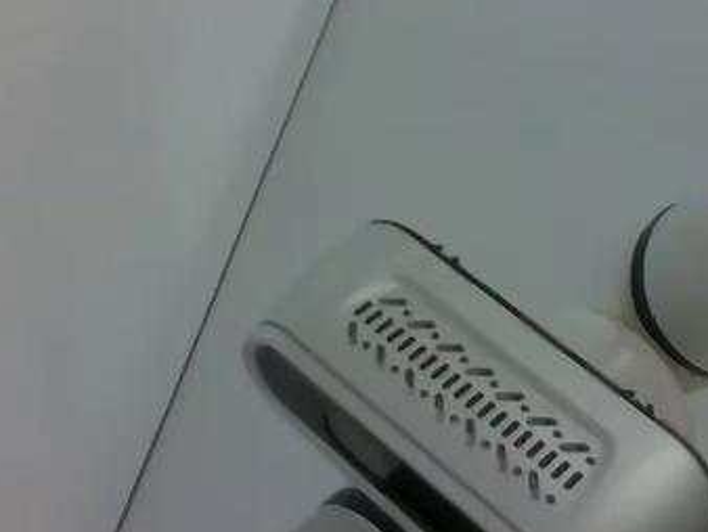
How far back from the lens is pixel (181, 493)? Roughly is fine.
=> 0.88 m
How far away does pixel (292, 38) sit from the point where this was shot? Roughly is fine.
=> 0.94 m
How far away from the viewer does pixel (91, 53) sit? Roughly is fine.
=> 0.73 m
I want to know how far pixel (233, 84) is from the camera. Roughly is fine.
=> 0.88 m
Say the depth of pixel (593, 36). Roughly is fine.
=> 0.89 m
